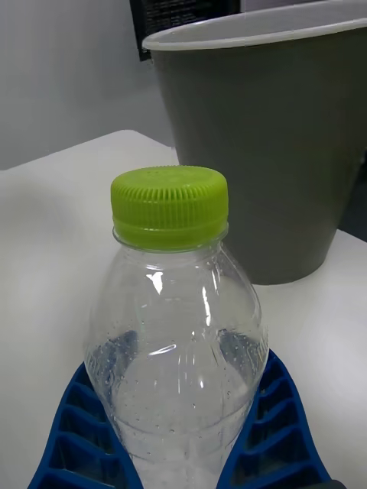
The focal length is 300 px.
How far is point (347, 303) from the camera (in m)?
0.295
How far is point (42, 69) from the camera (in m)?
1.359
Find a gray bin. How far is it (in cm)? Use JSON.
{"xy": [286, 114], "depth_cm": 19.6}
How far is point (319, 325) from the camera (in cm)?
28.2
